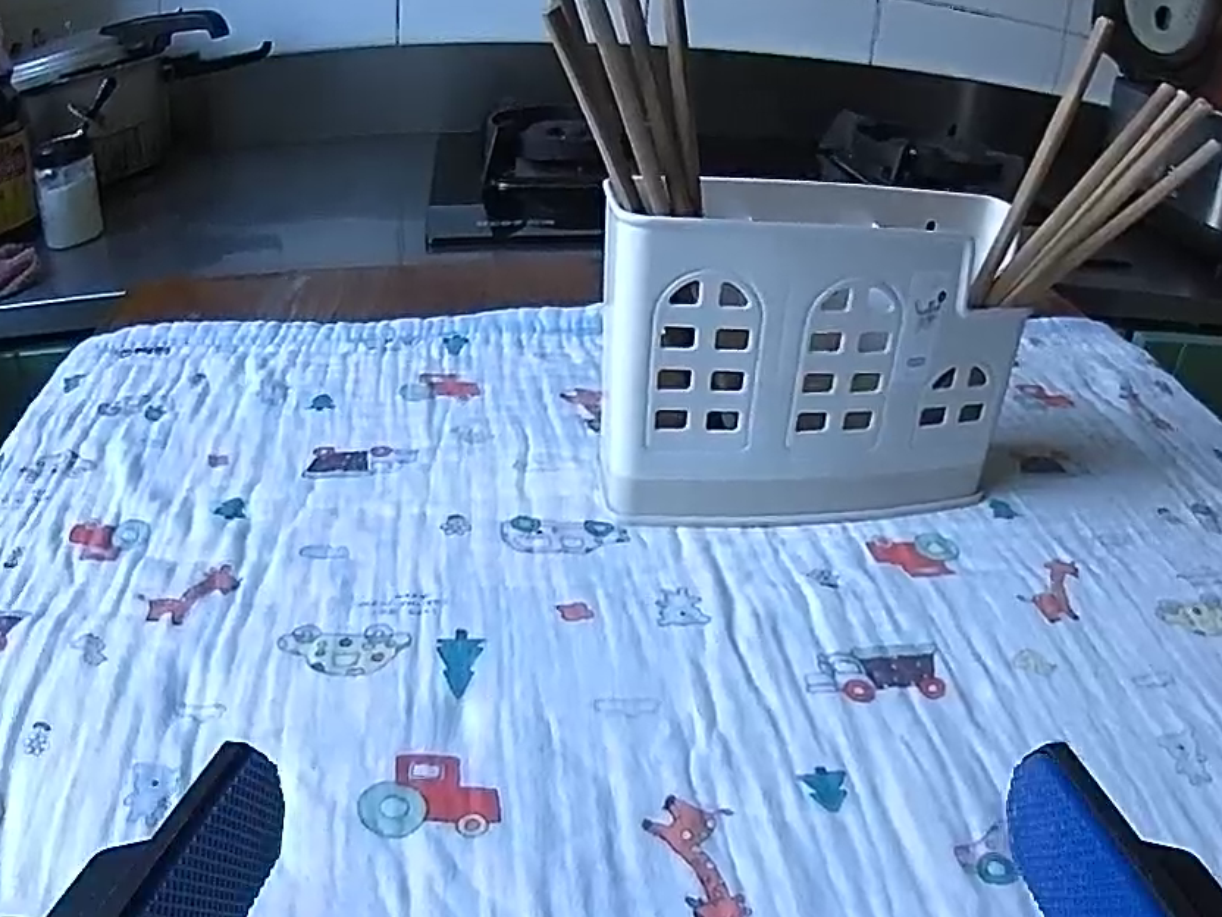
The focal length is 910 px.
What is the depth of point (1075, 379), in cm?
57.3
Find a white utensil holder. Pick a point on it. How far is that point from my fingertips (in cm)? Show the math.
Where the fingertips would meet: at (645, 733), depth ≈ 13.1 cm
White utensil holder: at (795, 353), depth ≈ 36.5 cm
Ahead = object depth - fingertip depth = 36.5 - 13.1 = 23.4 cm
Right of the fingertips ≈ 6.1 cm
Down from the fingertips ≈ -9.3 cm
Total distance = √(ahead² + right² + down²) = √(23.4² + 6.1² + (-9.3)²) = 25.9 cm
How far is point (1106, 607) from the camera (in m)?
0.368
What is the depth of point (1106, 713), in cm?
31.6
